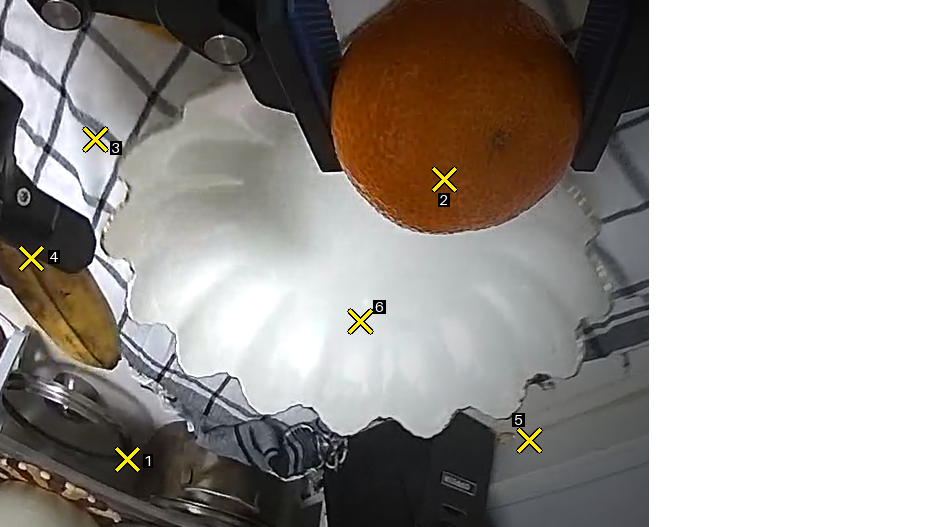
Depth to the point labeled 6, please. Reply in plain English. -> From the viewpoint of this photo, the point labeled 6 is 41.1 cm away.
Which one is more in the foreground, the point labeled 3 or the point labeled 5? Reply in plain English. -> In this photo, of the point labeled 3 and the point labeled 5, the one closer to the camera is the point labeled 3.
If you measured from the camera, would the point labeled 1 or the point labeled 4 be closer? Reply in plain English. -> Between the point labeled 1 and the point labeled 4, the lens is nearest to the point labeled 4.
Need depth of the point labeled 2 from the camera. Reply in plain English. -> Relative to the camera, the point labeled 2 sits at a depth of 9.4 cm.
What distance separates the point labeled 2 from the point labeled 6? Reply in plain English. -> As the crow flies, the point labeled 2 to the point labeled 6 is 32.2 cm.
